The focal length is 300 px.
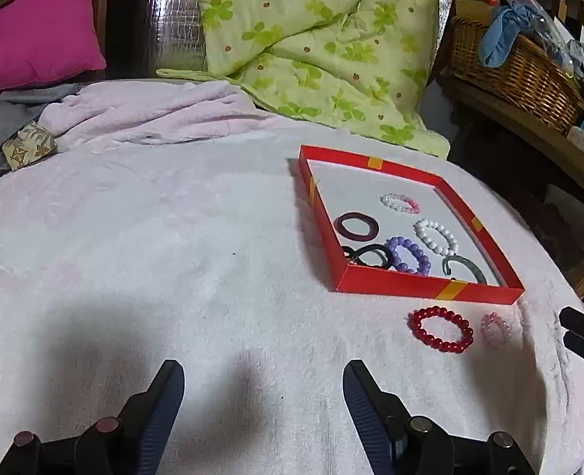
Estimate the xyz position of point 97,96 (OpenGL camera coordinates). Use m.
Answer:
(-0.385, 0.314, -0.484)

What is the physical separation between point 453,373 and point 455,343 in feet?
0.09

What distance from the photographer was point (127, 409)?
2.80 inches

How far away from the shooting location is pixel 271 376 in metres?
0.19

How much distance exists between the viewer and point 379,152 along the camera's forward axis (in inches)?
24.48

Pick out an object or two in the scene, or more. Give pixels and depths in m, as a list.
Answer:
- red tray (424,287): 0.263 m

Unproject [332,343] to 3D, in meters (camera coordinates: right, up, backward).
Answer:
(0.032, -0.079, -0.218)

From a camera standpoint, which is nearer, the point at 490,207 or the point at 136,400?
the point at 136,400

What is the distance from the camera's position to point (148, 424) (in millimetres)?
65

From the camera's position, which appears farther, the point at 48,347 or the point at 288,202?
the point at 288,202

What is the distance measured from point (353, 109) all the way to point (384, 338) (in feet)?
2.39

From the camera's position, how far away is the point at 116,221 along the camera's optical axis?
0.905 ft

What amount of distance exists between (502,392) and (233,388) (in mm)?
246

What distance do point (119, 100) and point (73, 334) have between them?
0.50m

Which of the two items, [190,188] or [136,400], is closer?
[136,400]

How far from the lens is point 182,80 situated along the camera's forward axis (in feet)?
2.09

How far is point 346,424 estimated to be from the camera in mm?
170

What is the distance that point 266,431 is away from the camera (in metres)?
0.16
